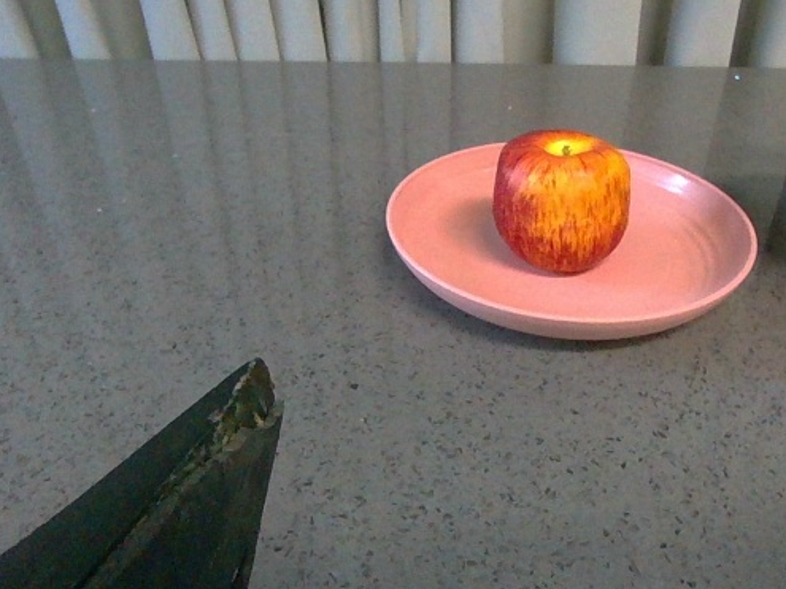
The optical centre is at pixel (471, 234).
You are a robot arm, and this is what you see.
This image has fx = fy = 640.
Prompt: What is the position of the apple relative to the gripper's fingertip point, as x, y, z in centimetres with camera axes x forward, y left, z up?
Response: (19.4, -3.3, 4.2)

